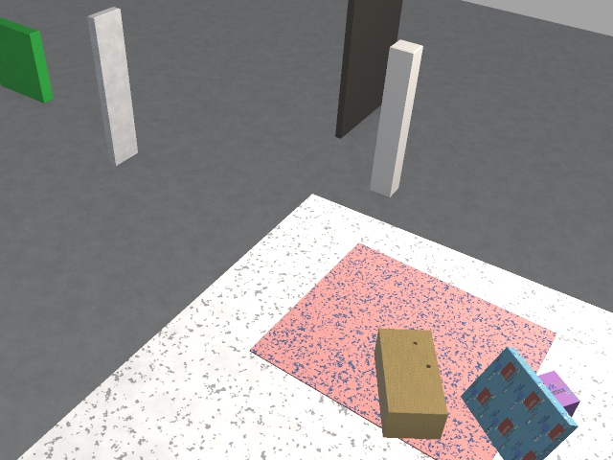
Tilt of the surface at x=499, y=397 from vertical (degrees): 32
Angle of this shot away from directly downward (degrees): 52
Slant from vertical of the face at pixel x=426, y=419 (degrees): 0
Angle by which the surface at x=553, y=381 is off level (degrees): 0
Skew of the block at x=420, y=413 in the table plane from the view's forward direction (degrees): 2
